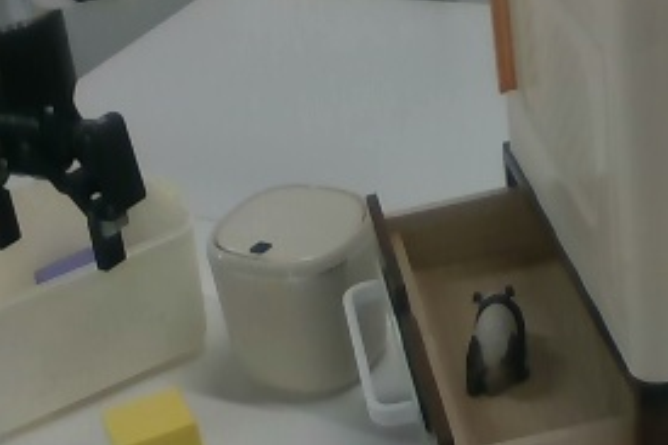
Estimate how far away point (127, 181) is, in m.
0.923
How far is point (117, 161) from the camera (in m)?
0.907
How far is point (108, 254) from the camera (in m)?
0.945
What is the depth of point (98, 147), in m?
0.893
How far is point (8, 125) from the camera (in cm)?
92.5
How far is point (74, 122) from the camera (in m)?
0.908
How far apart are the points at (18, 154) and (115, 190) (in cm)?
7.6
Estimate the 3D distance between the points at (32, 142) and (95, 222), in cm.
6.3
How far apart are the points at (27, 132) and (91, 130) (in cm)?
5.3
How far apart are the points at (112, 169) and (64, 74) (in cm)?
6.5
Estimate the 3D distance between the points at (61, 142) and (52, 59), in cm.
5.1
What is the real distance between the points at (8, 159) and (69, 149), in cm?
5.0
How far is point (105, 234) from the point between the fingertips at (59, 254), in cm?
5.9
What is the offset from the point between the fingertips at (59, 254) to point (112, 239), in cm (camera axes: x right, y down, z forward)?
4.3, -0.7, -4.1
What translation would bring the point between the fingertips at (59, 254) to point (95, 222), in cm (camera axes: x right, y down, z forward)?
3.4, -1.7, -4.8
